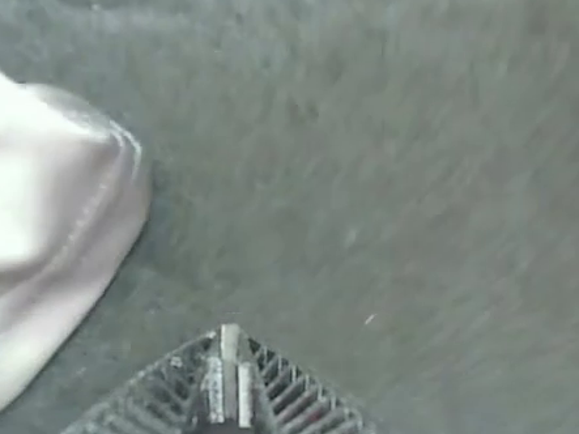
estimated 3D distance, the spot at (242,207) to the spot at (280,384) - 4.7 centimetres
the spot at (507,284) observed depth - 13.8 centimetres
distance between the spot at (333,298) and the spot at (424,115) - 4.9 centimetres
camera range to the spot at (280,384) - 10.6 centimetres
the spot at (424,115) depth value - 14.4 centimetres
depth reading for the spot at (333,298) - 13.7 centimetres
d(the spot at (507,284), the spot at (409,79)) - 5.4 centimetres
